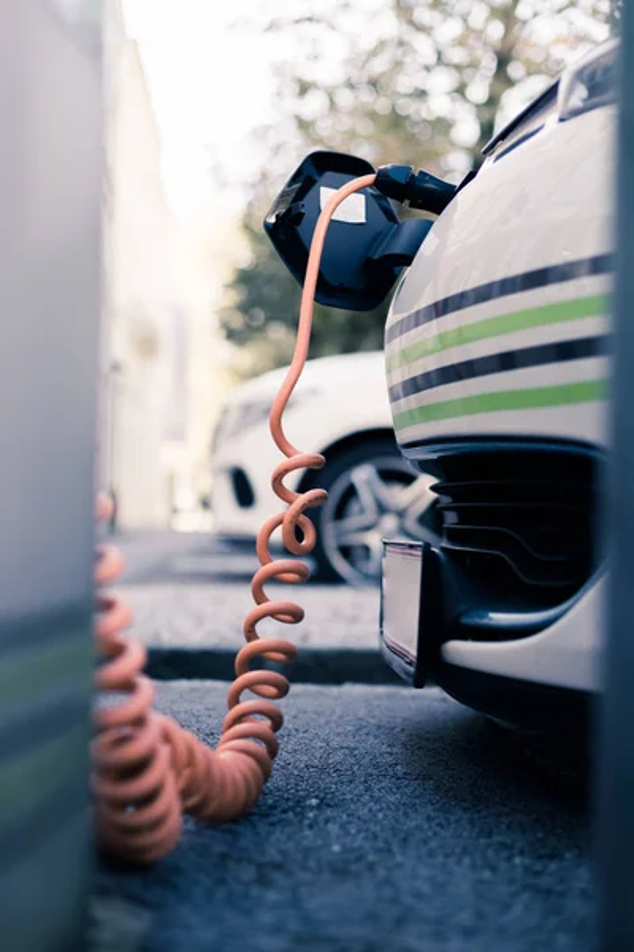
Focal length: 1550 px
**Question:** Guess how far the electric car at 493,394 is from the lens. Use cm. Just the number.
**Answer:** 171

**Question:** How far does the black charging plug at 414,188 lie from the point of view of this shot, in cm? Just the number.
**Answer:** 203

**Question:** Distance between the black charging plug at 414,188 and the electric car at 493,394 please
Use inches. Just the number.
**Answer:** 17

